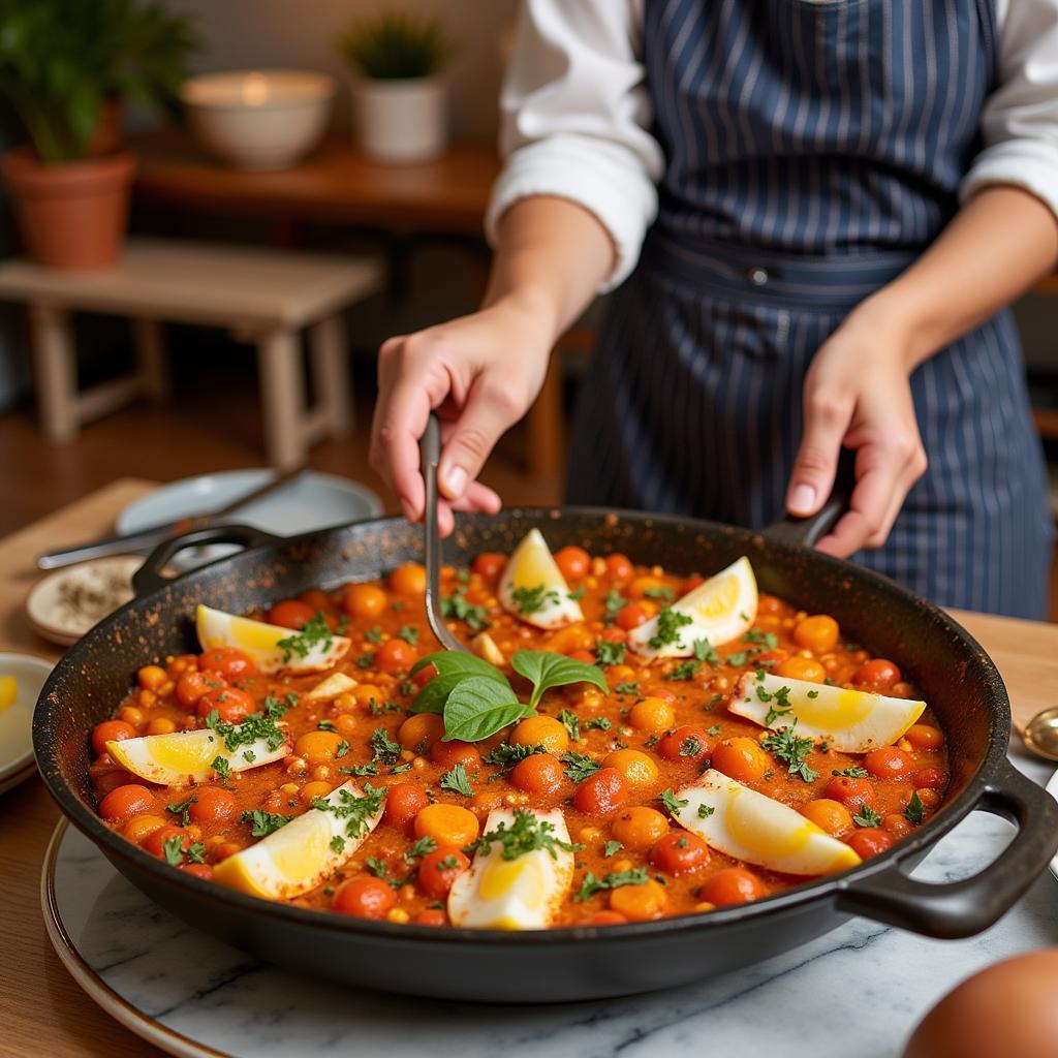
Q1. Need the lemon wedge @ [826, 711]'s length.
A1. About 0.09 m, I think.

Q2. Longest visible extent of the small white bowl @ [259, 115]?
A2. Approximately 0.18 m.

Q3. How wide should I open the fingers to get around the white cuff @ [582, 186]?
A3. About 0.10 m, judging by the image.

Q4. Depth reading at the white cuff @ [582, 186]?
A4. It's about 1.26 m away.

